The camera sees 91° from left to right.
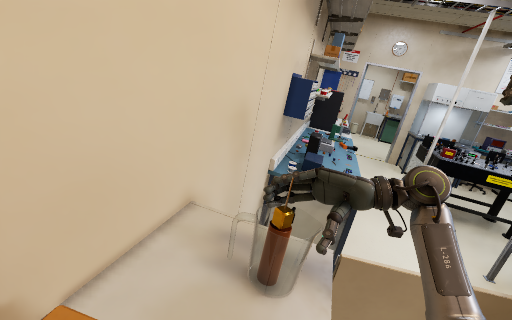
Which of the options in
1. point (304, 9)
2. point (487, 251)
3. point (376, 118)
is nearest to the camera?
point (304, 9)

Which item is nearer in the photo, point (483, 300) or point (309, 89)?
point (483, 300)

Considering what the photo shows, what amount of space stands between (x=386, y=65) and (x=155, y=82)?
633.0 centimetres

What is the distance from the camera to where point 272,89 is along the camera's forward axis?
1.320 metres

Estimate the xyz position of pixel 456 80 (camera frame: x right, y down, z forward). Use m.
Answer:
(4.222, -1.674, 5.338)

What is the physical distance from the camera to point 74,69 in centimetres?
32.0

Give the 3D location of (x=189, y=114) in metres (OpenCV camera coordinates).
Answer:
(-0.160, -0.110, 0.611)

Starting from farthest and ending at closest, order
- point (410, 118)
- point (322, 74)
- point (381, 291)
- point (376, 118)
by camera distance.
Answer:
point (376, 118) > point (410, 118) > point (322, 74) > point (381, 291)

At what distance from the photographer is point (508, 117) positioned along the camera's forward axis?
5.245 meters

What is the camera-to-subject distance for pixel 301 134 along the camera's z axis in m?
3.229

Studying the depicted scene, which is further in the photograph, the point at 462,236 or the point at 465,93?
the point at 465,93

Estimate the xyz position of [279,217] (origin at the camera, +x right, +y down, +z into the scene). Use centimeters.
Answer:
(4.3, 10.4, 46.0)

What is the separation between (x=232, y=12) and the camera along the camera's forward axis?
2.213 feet

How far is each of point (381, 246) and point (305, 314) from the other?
269.9 cm

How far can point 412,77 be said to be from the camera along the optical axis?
8146 millimetres

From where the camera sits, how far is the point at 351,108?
609.0 centimetres

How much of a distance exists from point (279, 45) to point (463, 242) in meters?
3.557

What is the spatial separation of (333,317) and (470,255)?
3.242 m

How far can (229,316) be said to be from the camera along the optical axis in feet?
1.418

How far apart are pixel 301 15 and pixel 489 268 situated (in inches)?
129.81

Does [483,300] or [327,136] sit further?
[327,136]

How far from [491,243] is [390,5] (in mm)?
4281

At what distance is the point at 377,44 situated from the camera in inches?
219.97
